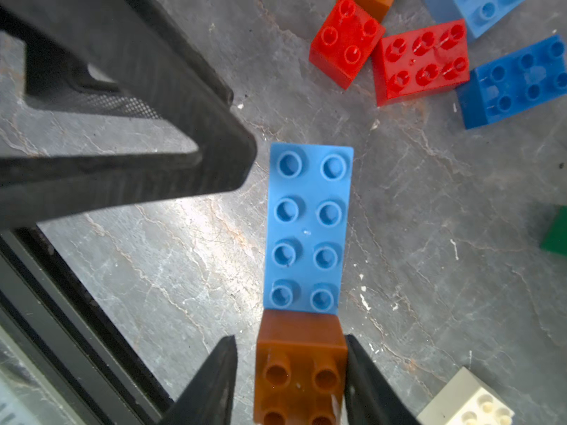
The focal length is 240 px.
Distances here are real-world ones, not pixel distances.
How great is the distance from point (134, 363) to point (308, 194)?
0.694ft

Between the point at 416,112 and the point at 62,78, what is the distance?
187 mm

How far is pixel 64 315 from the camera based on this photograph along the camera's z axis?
19.1 centimetres

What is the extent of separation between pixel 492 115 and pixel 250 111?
0.15 m

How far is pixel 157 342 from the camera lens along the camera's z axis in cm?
19.1

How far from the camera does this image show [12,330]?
191 millimetres

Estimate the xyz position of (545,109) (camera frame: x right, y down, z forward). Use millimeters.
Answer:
(174, -63, 154)

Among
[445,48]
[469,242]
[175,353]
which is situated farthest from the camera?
[175,353]

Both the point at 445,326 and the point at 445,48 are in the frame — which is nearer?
the point at 445,48

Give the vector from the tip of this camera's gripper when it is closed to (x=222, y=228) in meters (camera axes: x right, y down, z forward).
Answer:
(-0.047, -0.040, 0.080)

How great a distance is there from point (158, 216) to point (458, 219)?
216mm

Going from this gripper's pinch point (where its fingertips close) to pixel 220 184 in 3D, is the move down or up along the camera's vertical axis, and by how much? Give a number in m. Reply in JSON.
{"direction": "up", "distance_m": 0.058}

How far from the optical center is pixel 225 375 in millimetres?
81

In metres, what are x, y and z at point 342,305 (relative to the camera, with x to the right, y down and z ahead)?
(0.044, 0.066, 0.180)

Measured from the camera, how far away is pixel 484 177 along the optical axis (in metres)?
0.16

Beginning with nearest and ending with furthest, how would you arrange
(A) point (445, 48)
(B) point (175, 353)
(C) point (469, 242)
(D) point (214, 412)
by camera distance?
(D) point (214, 412)
(A) point (445, 48)
(C) point (469, 242)
(B) point (175, 353)

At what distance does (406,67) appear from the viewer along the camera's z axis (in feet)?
0.46

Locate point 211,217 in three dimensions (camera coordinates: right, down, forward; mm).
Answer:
(-53, 3, 174)

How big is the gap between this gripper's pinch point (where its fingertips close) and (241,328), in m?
0.10

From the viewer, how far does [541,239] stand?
0.17 m

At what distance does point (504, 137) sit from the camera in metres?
0.16

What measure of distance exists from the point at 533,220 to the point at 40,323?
14.83 inches

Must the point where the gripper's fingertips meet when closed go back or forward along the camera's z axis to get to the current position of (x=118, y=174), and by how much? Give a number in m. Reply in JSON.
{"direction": "back", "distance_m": 0.041}

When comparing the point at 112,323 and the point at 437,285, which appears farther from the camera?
the point at 112,323

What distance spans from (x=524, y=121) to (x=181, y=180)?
215 mm

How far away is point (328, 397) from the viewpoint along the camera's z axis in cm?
8.0

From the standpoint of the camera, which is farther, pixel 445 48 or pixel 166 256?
pixel 166 256
